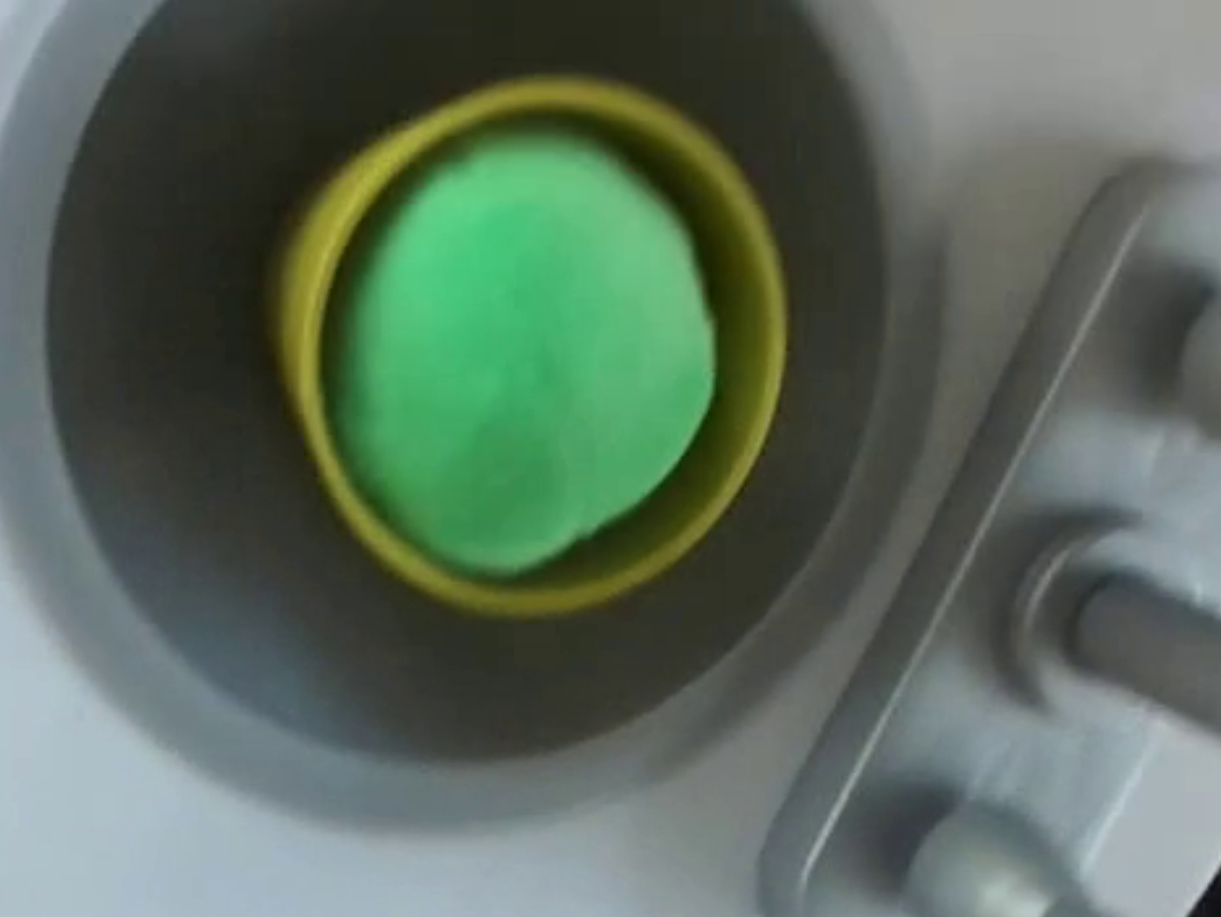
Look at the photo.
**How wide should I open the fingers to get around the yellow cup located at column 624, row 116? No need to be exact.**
0.08 m

